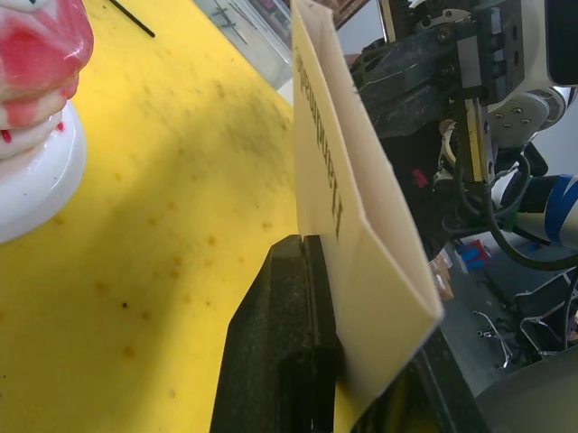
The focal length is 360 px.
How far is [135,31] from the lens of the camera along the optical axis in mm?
265

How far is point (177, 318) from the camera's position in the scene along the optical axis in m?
0.16

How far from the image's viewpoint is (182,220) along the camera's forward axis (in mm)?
198

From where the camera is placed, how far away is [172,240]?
184mm

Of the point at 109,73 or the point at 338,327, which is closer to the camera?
the point at 338,327

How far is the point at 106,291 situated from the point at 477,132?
17.2 cm

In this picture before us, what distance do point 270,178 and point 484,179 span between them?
16.8 centimetres

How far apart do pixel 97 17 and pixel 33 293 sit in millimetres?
200

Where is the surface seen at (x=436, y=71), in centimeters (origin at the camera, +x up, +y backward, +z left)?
(5.8, -14.4, -6.0)

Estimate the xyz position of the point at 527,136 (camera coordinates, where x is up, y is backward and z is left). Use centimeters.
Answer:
(5.1, -23.2, -15.6)

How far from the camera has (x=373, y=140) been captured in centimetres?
6.1

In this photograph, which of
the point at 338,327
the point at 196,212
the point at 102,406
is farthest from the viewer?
the point at 196,212

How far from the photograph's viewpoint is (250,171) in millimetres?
281

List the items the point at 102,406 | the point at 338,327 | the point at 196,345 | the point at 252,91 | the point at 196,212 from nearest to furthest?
1. the point at 338,327
2. the point at 102,406
3. the point at 196,345
4. the point at 196,212
5. the point at 252,91

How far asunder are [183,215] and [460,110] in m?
0.15

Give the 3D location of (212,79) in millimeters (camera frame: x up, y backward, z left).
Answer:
(119, -317, 68)

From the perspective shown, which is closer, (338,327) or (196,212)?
(338,327)

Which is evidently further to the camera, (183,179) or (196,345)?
(183,179)

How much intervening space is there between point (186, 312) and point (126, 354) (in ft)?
0.12

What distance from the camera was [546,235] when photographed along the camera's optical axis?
0.29 metres

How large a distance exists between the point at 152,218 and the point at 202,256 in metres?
0.03

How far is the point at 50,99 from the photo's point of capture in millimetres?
113

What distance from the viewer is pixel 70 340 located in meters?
0.12
